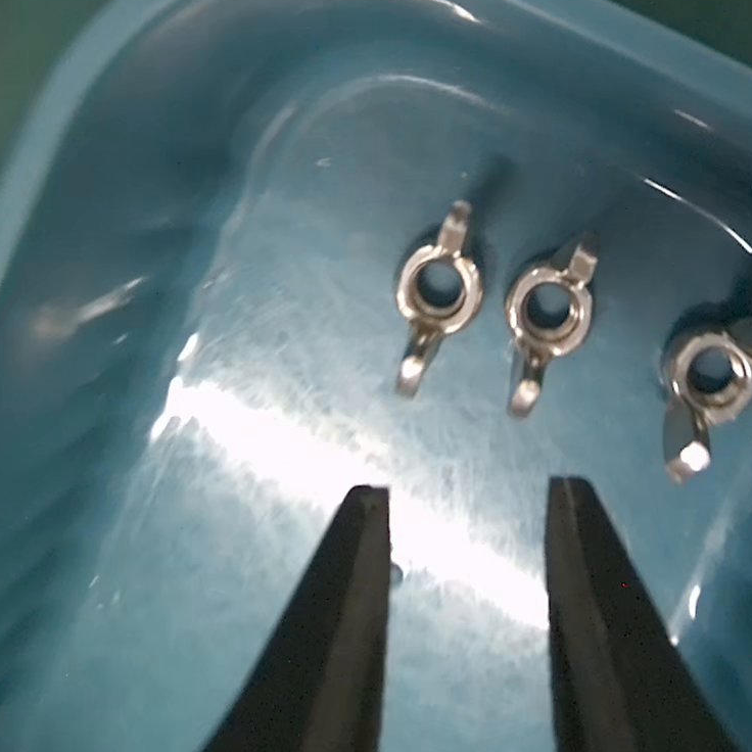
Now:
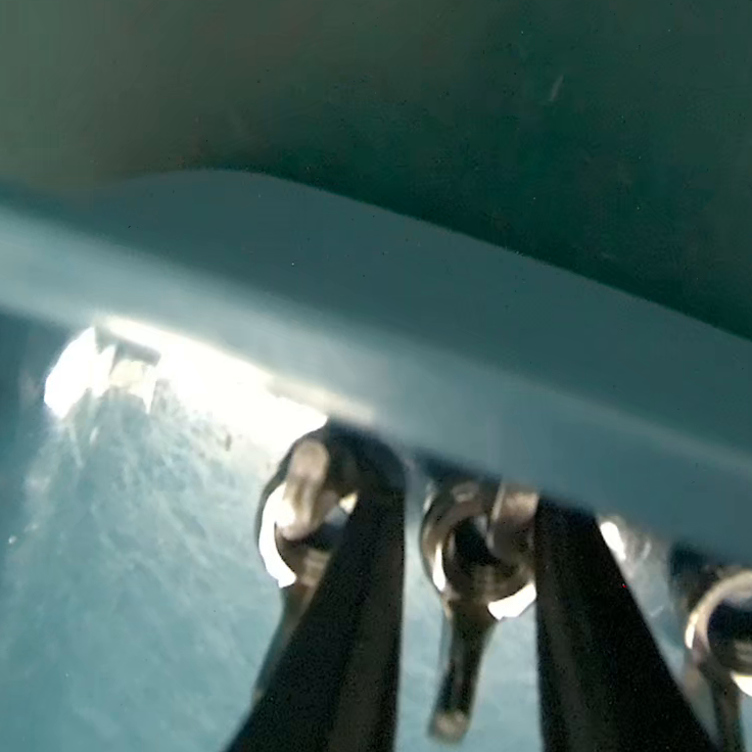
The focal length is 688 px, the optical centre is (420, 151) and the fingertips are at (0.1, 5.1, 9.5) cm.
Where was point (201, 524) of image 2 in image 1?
[346, 286]
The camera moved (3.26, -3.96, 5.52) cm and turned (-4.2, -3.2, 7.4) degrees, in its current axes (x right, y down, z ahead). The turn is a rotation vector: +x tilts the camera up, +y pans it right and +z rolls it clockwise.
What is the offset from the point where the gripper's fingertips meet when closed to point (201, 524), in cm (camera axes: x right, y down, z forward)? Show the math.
Match in image 1: (346, 286)
Lens distortion: small
Corrected for the turn = (346, 286) rotated by (4.2, 3.2, -7.4) degrees = (400, 240)
Parallax in y = 240 − 524 = -284 px
Pixels from centre = 240 − 151 = 89 px
Depth = (focal length × move down − pixels from centre × move ahead) ÷ parallax = (688 × (-3.96) − 89 × 5.52) ÷ (-284) = (-2724.48 − 491.28) ÷ (-284) = -3215.76 ÷ (-284) = 11.3 cm
Right of the camera ≈ -3.6 cm
Down from the camera ≈ 5.7 cm
Offset = (right, down, depth) − fingertips = (-3.6, 5.7, 11.3) − (0.1, 5.1, 9.5) = (-3.7, 0.6, 1.8) cm
Between the fingers? maybe
